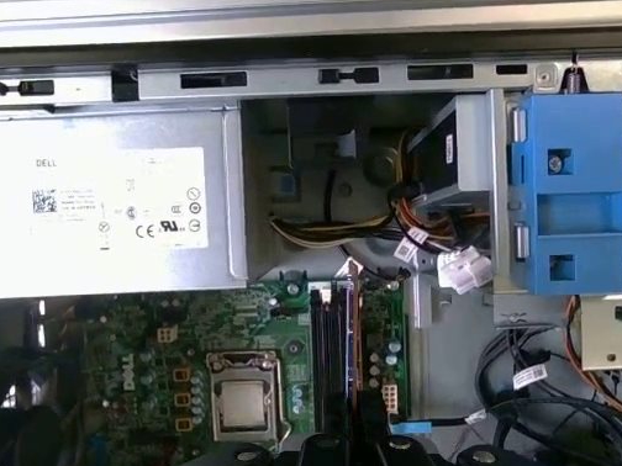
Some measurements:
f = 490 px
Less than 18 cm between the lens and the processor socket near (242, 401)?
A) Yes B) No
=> B) No
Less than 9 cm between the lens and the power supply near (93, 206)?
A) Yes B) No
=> B) No
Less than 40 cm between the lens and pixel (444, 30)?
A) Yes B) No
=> A) Yes
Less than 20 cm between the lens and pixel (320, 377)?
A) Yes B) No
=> B) No
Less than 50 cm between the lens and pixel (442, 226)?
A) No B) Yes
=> B) Yes
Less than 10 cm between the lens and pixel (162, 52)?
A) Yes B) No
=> B) No
